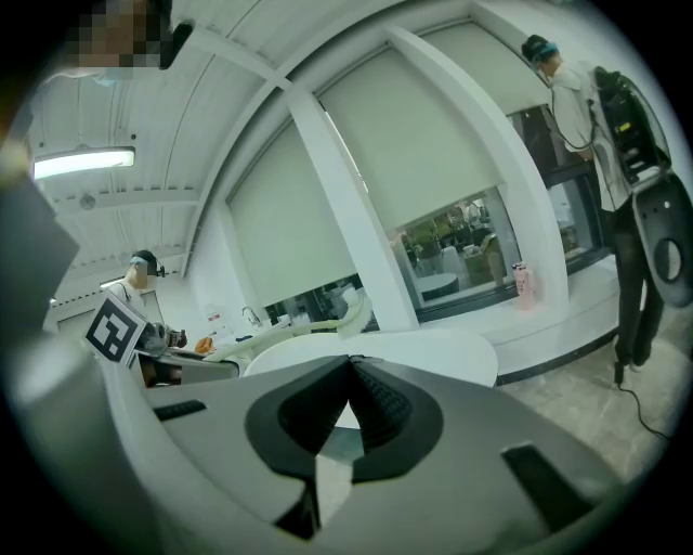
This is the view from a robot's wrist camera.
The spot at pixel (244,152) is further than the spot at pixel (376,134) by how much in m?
0.413
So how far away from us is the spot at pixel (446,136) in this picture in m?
0.690
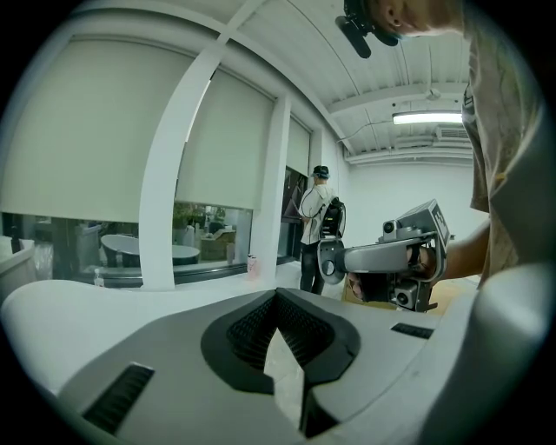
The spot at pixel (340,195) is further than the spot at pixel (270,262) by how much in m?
1.182
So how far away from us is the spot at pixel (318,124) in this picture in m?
1.724
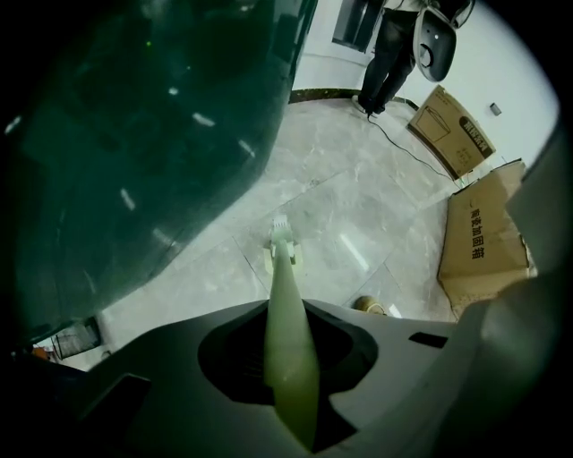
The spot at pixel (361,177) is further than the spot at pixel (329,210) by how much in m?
0.072
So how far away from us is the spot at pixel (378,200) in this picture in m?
0.525
